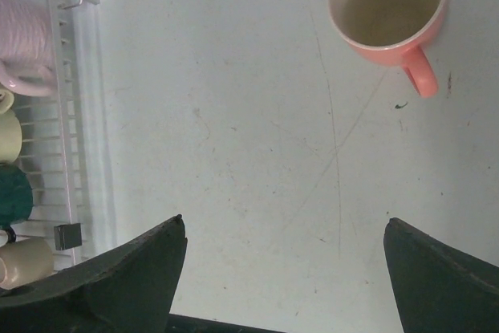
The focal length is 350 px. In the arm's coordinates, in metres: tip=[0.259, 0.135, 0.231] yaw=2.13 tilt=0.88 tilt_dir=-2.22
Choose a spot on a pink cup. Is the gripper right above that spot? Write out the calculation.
Pink cup: pixel (387, 22)
Where the gripper would land: (372, 184)
Offset right in the image ≈ 0.013 m
Offset up in the image ≈ 0.156 m
Image right, in the arm's axes = (cos(yaw), sin(yaw)) = (cos(2.13), sin(2.13)) = (-0.531, 0.848)
Image up, in the arm's axes = (-sin(yaw), cos(yaw)) = (-0.848, -0.531)
Move = offset right × image right + offset up × image up = 0.013 × (-0.531, 0.848) + 0.156 × (-0.848, -0.531) = (-0.139, -0.072) m
New position = tip + move = (0.259, 0.135) + (-0.139, -0.072) = (0.120, 0.063) m
Length of the move = √((-0.139)² + (-0.072)²) = 0.157 m
Lined up (within 0.02 m)? 0.157 ≥ 0.02, so no
